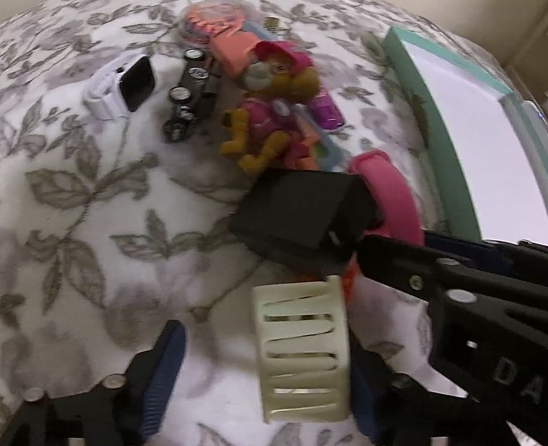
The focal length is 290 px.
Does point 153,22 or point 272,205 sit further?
point 153,22

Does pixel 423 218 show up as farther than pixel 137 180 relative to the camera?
Yes

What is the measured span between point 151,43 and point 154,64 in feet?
0.130

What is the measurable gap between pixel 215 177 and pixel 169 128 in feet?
0.130

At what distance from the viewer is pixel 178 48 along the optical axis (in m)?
0.208

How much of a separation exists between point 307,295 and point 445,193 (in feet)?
0.494

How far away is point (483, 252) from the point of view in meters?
0.100

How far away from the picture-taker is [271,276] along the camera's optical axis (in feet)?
0.469

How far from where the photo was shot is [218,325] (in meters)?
0.128

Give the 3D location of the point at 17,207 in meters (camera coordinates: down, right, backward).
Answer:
(-0.015, -0.163, -0.129)

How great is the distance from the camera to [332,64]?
230 mm

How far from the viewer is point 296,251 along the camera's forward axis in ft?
0.347

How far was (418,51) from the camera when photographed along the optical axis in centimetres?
27.1

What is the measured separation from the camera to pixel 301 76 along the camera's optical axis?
133mm

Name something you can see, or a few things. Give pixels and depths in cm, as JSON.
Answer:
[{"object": "floral blanket", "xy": [23, 212], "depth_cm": 12.9}, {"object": "white smartwatch", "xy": [121, 88], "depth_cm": 14.9}, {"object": "black toy car", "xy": [191, 95], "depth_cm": 14.4}]

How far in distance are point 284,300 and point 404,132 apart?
0.184 meters

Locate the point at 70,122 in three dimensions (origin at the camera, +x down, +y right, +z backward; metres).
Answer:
(-0.078, -0.145, -0.161)
